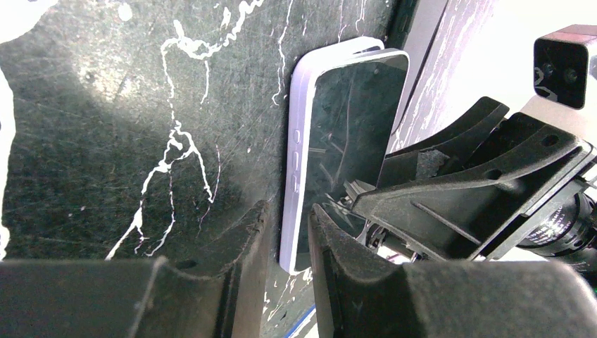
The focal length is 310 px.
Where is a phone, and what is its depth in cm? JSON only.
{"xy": [349, 75], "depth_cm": 14.7}
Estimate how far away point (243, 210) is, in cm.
14.8
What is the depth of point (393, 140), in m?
0.338
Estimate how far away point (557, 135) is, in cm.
16.3
